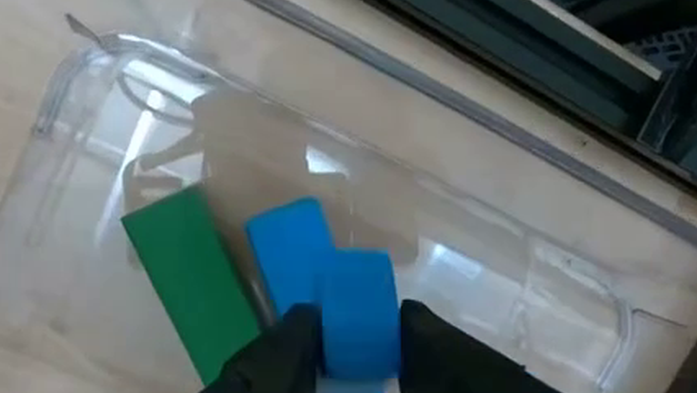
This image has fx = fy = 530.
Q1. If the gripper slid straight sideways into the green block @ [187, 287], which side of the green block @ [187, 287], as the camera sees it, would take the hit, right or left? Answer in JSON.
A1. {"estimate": "right"}

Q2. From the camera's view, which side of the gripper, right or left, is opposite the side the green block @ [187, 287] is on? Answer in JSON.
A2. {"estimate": "right"}

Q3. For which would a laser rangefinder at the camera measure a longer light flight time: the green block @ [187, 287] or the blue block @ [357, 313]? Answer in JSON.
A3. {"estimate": "the green block"}

